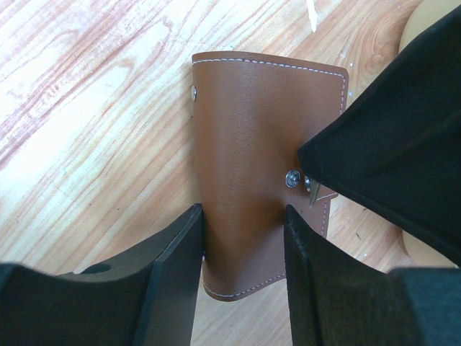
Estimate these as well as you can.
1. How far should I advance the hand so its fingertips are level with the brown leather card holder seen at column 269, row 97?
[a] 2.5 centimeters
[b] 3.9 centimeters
a
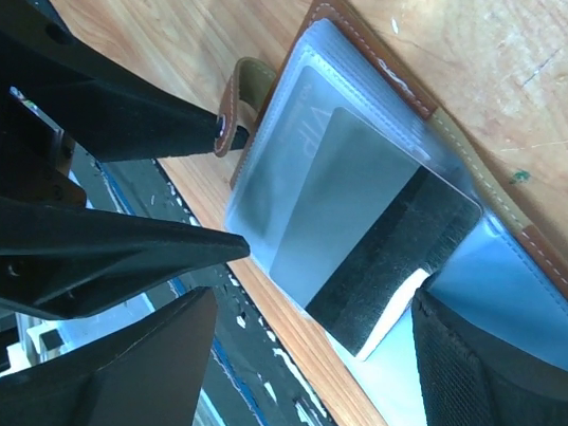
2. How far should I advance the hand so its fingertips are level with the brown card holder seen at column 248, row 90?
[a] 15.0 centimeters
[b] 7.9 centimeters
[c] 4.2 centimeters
b
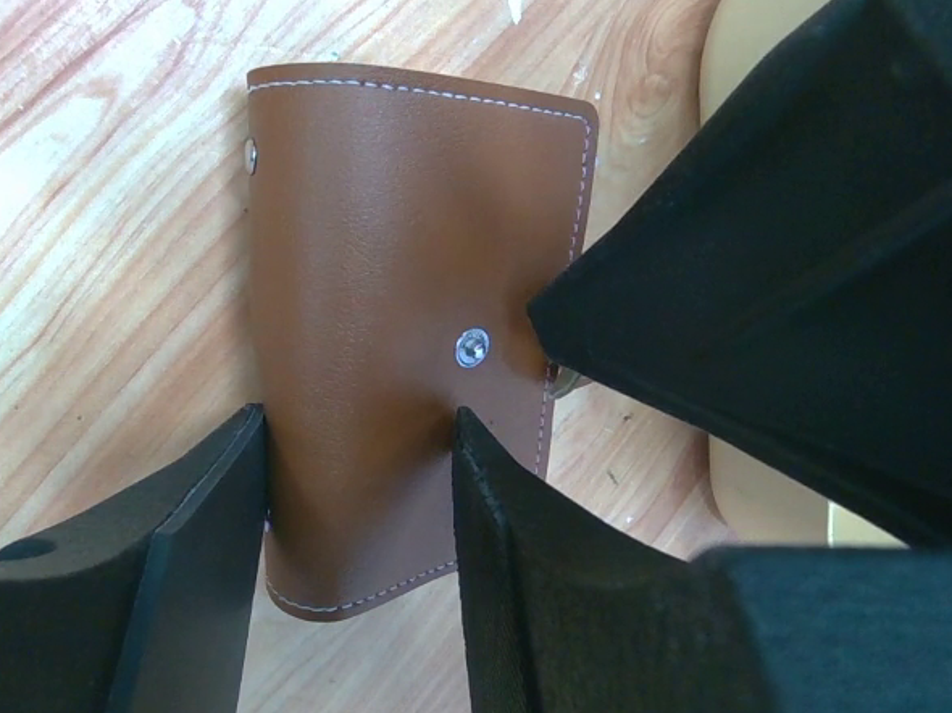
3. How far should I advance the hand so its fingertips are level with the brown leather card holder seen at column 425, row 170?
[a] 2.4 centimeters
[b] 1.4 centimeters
a
